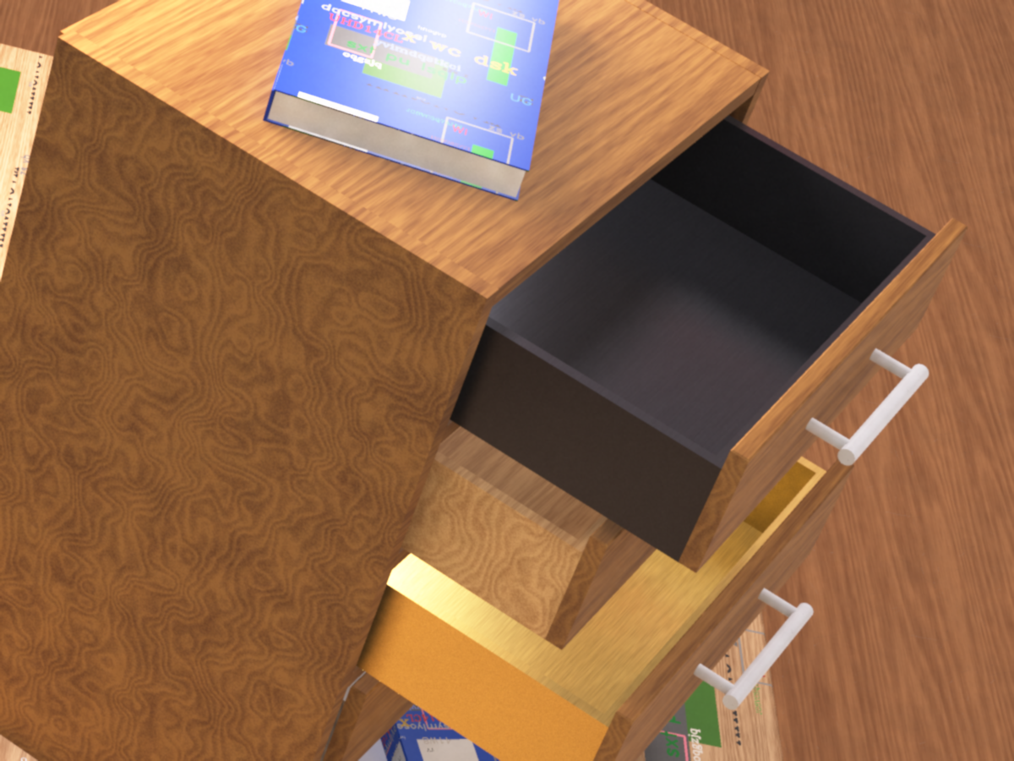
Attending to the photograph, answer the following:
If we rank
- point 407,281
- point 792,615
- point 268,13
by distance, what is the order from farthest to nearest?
point 792,615
point 268,13
point 407,281

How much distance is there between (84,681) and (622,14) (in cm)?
56.6

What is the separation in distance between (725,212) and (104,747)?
54.8cm

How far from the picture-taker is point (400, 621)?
162.5 cm

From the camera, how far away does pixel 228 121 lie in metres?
1.52

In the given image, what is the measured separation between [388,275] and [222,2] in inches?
9.45

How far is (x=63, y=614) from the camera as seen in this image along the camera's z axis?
1739 millimetres

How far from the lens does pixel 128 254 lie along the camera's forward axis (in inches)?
62.07

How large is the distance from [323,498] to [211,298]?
0.448 ft

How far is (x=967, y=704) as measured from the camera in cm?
357.9

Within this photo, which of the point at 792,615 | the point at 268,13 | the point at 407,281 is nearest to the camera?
the point at 407,281

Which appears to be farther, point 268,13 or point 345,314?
point 268,13

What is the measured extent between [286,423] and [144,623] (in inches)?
8.37

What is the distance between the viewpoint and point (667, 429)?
1472mm

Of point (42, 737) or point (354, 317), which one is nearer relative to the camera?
point (354, 317)

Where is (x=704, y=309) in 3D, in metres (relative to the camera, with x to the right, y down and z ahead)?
(0.126, -0.045, 1.701)

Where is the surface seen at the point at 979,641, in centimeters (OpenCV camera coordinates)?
(65.7, 36.2, 369.3)

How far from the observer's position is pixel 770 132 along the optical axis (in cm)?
461.1

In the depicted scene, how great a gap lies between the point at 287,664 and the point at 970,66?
3.61 meters

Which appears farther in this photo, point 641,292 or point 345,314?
point 641,292

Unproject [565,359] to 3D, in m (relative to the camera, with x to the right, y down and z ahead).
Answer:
(0.036, -0.013, 1.613)

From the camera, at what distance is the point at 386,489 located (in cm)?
155.5

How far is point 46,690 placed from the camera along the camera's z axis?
1.78m
